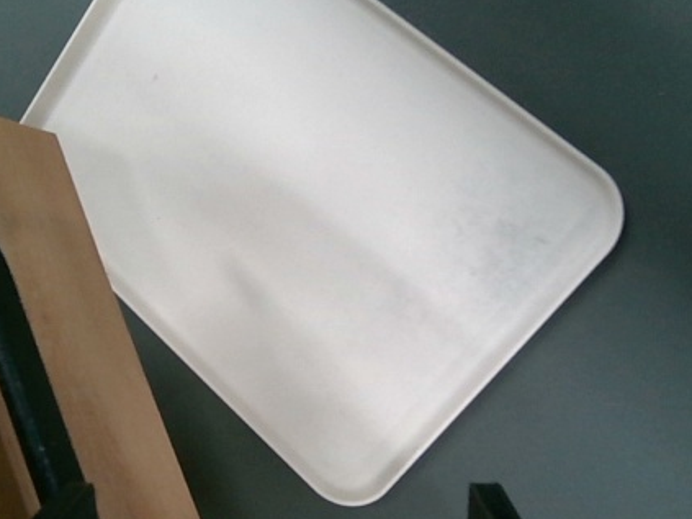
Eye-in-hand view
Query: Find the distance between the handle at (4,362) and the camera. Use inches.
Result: About 6.8 inches.
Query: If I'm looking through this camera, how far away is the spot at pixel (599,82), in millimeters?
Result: About 372 millimeters.
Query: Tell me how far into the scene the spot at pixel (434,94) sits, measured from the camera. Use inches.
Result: About 15.6 inches.
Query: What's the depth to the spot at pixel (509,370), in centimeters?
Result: About 39.2 centimeters.
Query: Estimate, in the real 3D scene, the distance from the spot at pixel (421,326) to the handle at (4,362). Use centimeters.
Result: About 27.3 centimeters.
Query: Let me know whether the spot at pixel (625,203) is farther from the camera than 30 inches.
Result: No.
